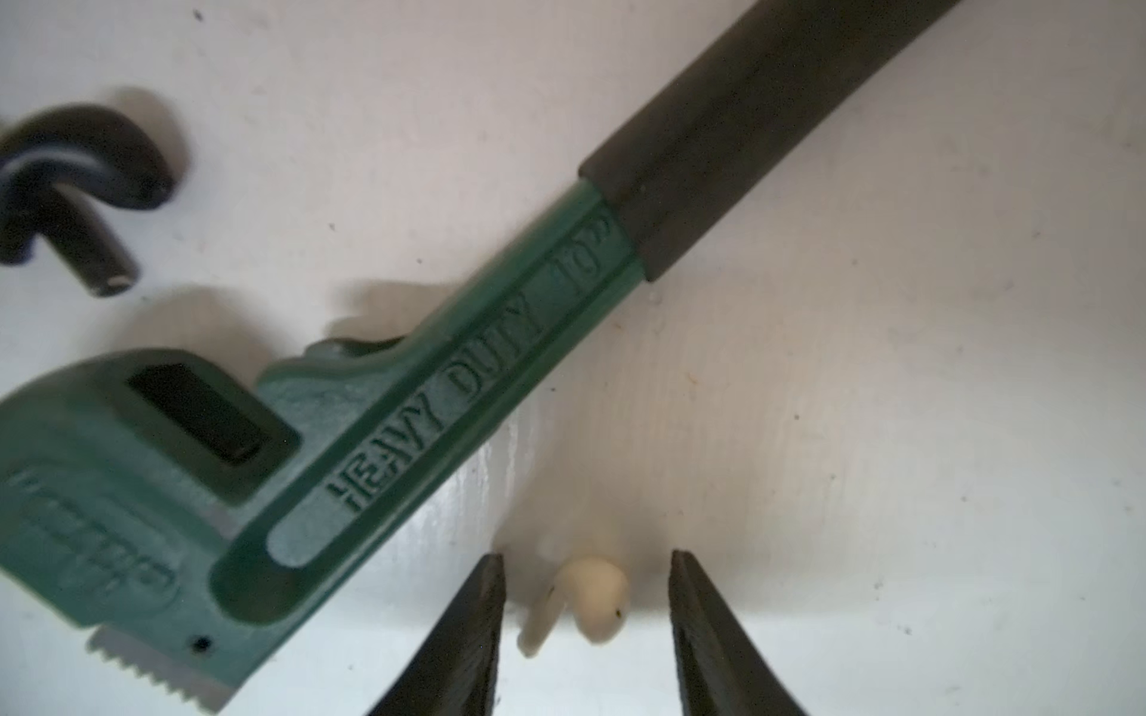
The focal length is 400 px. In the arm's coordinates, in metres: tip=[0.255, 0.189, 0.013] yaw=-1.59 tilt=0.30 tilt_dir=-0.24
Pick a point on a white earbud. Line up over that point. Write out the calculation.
White earbud: pixel (591, 583)
Spot straight below the gripper: (583, 576)
Gap right in the image ≈ 0.002 m
Gap up in the image ≈ 0.001 m
Image right, in the arm's axes = (cos(yaw), sin(yaw)) = (cos(-1.59), sin(-1.59)) = (-0.019, -1.000)
Image up, in the arm's axes = (-sin(yaw), cos(yaw)) = (1.000, -0.019)
Move = gap right × image right + gap up × image up = 0.002 × (-0.019, -1.000) + 0.001 × (1.000, -0.019) = (0.001, -0.002) m
New position = tip + move = (0.255, 0.189) + (0.001, -0.002) = (0.256, 0.187) m
Length of the move = √(0.001² + (-0.002)²) = 0.002 m
Lined up before moving (within 0.02 m)? 0.002 < 0.02, so yes
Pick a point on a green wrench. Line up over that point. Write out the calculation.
Green wrench: pixel (197, 503)
Spot straight below the gripper: (583, 576)
Gap right in the image ≈ -0.066 m
Gap up in the image ≈ 0.031 m
Image right, in the arm's axes = (cos(yaw), sin(yaw)) = (cos(-1.59), sin(-1.59)) = (-0.019, -1.000)
Image up, in the arm's axes = (-sin(yaw), cos(yaw)) = (1.000, -0.019)
Move = gap right × image right + gap up × image up = -0.066 × (-0.019, -1.000) + 0.031 × (1.000, -0.019) = (0.032, 0.065) m
New position = tip + move = (0.255, 0.189) + (0.032, 0.065) = (0.287, 0.254) m
Length of the move = √(0.032² + 0.065²) = 0.072 m
Lined up before moving (within 0.02 m)? 0.072 ≥ 0.02, so no
